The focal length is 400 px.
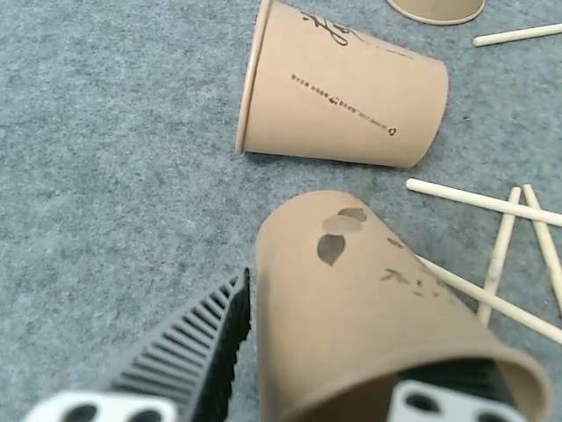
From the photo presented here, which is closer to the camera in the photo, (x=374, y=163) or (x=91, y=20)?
(x=374, y=163)

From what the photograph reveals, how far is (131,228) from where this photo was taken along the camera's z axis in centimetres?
19.7

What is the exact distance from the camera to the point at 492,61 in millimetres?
260

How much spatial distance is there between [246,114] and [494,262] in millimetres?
136

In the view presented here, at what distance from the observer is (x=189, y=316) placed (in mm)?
100

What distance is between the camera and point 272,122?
172mm

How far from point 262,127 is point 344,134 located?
0.122 feet

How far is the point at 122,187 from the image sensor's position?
207mm

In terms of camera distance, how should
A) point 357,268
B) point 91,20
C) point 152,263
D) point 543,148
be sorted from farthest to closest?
point 91,20 → point 543,148 → point 152,263 → point 357,268

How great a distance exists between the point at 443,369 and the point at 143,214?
0.16 meters

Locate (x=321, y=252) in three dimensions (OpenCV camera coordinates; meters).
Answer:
(0.013, 0.012, 0.120)

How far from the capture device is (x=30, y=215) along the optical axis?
0.20m

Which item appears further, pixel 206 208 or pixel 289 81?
pixel 206 208

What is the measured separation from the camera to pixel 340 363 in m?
0.09

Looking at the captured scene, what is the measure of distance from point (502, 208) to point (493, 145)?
4.4 cm

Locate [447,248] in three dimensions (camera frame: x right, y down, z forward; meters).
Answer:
(0.082, 0.018, 0.196)

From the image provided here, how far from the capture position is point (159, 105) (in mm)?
234

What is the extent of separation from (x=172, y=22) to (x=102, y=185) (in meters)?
0.13

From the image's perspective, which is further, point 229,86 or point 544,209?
point 229,86

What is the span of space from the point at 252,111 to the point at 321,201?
0.05 metres

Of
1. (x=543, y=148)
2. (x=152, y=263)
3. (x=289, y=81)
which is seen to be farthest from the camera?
(x=543, y=148)

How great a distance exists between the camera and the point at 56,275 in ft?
0.60

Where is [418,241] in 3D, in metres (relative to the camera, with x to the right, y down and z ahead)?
(0.069, 0.015, 0.197)
